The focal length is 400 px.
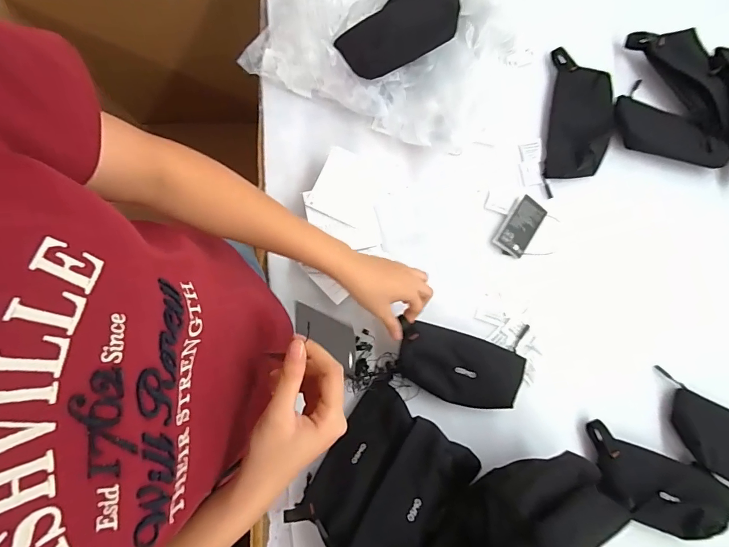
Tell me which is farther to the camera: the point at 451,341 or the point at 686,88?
the point at 686,88

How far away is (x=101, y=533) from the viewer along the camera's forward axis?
0.201 metres

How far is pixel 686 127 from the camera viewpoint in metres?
0.645

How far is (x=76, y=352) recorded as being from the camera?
0.196 metres

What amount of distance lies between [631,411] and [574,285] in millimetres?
196

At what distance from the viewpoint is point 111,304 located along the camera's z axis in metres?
0.208

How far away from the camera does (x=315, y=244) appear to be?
434mm

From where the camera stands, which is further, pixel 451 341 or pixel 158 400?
pixel 451 341

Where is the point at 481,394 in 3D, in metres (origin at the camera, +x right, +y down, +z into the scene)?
(0.164, 0.169, 0.561)

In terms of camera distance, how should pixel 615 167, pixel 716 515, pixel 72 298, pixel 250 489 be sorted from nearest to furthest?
pixel 72 298
pixel 250 489
pixel 716 515
pixel 615 167

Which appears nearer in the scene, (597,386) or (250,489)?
(250,489)

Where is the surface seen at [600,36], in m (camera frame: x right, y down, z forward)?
(0.402, -0.405, 0.683)

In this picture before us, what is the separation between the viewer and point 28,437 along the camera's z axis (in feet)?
0.593

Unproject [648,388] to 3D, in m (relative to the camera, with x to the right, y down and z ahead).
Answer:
(0.422, 0.170, 0.593)

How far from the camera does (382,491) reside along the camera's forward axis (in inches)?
18.92

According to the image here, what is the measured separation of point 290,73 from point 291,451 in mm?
582

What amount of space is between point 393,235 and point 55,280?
1.577ft

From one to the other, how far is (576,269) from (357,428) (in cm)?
40.9

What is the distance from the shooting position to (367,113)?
639 mm

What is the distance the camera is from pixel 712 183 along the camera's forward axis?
0.649m

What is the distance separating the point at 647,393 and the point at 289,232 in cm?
57.1

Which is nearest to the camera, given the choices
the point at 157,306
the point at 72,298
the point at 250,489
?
the point at 72,298

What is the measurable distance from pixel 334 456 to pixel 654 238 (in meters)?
0.603
